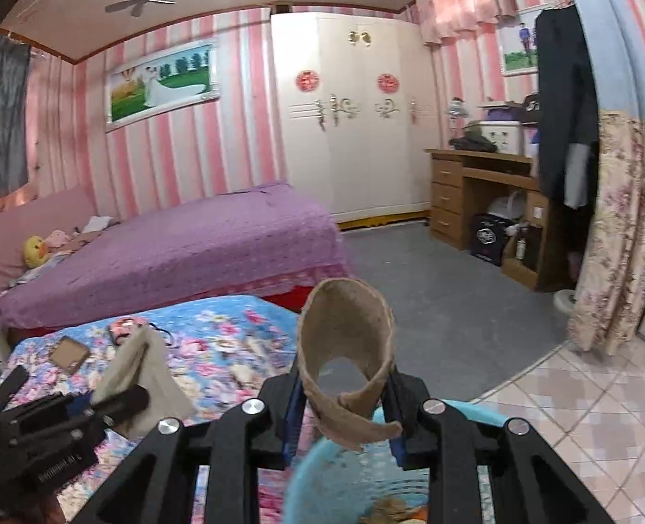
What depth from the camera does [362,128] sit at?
234.1 centimetres

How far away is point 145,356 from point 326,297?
15.2cm

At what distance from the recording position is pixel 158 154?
2477 millimetres

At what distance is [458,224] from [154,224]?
213.4 cm

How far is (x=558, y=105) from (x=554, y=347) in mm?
1052

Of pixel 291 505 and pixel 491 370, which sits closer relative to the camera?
pixel 291 505

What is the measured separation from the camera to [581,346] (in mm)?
749

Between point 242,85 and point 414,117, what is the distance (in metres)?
1.762

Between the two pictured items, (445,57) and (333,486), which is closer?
(333,486)

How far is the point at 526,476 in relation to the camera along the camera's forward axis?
0.038 m

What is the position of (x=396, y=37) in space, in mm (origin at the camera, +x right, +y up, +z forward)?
(670, 2217, 2080)

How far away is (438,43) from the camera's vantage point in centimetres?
203.2

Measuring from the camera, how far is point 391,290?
151.9 centimetres

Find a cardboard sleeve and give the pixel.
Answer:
(346, 336)

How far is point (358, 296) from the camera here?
10.0cm

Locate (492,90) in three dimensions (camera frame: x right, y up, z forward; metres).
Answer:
(1.348, 1.440, 1.721)

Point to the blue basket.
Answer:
[323, 498]

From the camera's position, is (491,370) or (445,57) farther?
(445,57)

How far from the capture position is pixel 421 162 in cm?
256.6
